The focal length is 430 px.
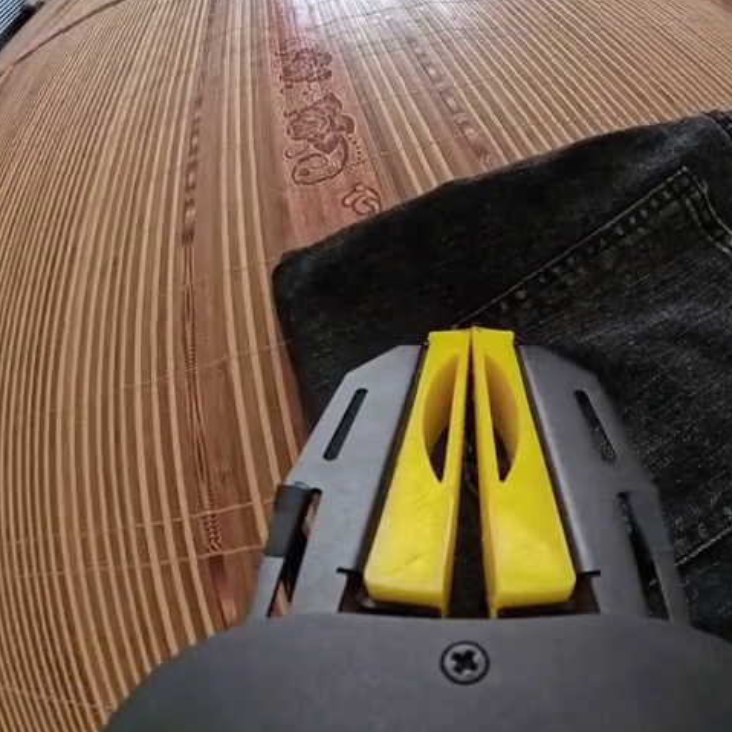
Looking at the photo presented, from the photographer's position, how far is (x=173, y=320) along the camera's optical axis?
351 mm

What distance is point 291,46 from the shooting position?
49.2cm

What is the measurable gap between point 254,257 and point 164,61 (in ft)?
1.61

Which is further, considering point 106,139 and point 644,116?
point 106,139

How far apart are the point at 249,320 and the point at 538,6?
58.2 cm

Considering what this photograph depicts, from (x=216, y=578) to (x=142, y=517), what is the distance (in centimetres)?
7.4

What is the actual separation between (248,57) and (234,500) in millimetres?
557

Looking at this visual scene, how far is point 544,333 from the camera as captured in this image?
231mm

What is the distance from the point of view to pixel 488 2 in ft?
1.53

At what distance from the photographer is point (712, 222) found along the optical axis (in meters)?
0.22

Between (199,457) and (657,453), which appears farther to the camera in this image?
(199,457)

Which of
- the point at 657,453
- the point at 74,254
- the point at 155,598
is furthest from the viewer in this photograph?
the point at 74,254

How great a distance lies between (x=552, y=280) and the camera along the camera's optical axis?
0.788ft

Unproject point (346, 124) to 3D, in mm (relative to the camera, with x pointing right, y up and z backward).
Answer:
(-29, 243, -400)

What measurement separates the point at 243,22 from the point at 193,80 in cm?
16.6

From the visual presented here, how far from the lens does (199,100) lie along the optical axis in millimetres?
480

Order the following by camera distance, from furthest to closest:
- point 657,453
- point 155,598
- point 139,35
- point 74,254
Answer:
point 139,35 > point 74,254 > point 155,598 > point 657,453

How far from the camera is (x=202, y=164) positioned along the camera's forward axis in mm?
423

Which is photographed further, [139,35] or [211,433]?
[139,35]

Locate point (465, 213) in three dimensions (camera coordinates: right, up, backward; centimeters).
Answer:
(6.0, 9.7, -25.6)

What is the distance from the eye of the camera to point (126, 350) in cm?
35.0

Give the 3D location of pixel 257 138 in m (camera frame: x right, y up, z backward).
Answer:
(-0.124, 0.237, -0.420)

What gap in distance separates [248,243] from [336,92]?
216mm
